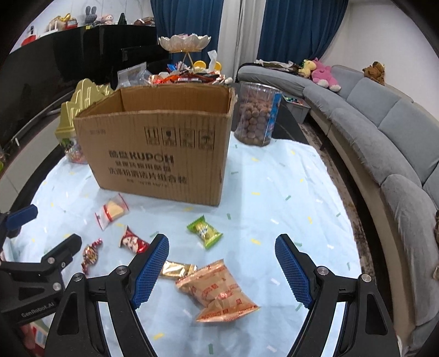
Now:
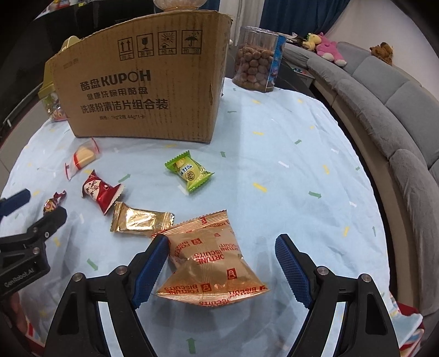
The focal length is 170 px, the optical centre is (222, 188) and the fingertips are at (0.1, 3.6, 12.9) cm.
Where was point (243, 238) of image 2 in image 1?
[243, 279]
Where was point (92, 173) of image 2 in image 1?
[127, 229]
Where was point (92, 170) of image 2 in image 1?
[126, 226]
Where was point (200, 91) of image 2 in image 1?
[212, 175]
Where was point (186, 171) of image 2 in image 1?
[204, 233]
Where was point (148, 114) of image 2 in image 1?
[171, 185]
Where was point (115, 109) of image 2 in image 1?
[142, 177]
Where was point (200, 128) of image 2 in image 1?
[211, 198]
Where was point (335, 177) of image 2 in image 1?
[318, 225]
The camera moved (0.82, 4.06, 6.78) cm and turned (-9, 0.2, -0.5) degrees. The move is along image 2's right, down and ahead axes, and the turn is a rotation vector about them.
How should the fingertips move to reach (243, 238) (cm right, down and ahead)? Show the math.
In image 1: (243, 279)
Lens distortion: too large to triangulate
Depth: about 13.9 cm
Right of the camera = (x - centre x) * depth / focal length = (243 - 222) * 13.9 / 170 = 1.7 cm
Down from the camera = (y - centre y) * depth / focal length = (238 - 188) * 13.9 / 170 = 4.1 cm
From the fingertips = (right, down, depth) - fingertips = (1.7, 4.1, 13.9) - (0.1, 3.6, 12.9) = (1.6, 0.5, 1.0) cm
Would the fingertips close on that exact spot? maybe
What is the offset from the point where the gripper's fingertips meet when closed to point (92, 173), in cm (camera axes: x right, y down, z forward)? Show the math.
In image 1: (127, 229)
Lens distortion: too large to triangulate
Depth: about 14.5 cm
Right of the camera: about -14.2 cm
Down from the camera: about -1.7 cm
From the fingertips = (right, down, depth) - fingertips = (-14.2, -1.7, 14.5) - (0.1, 3.6, 12.9) = (-14.3, -5.3, 1.6) cm
Would the fingertips close on that exact spot? no
